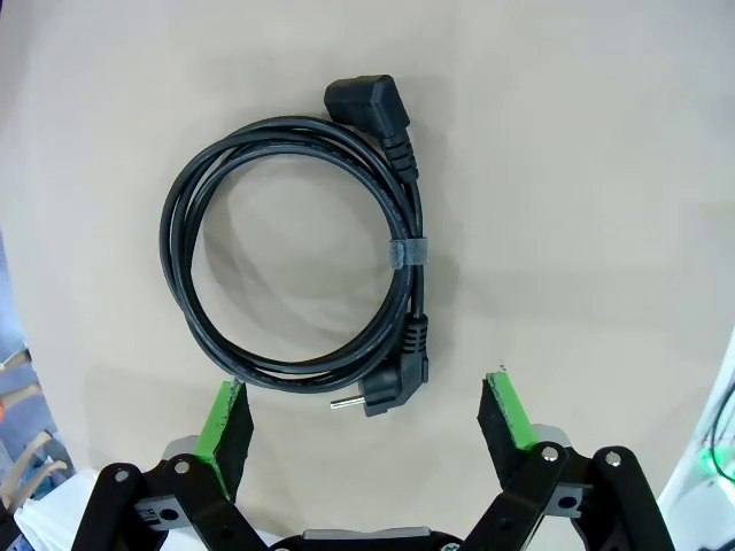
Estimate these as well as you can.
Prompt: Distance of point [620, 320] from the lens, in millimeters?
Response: 210 mm

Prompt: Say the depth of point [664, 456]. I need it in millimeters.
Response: 232 mm

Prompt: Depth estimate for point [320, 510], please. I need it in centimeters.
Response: 30.2 cm

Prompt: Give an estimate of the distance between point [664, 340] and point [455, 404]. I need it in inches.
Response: 5.5 in

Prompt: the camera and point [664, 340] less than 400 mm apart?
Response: Yes

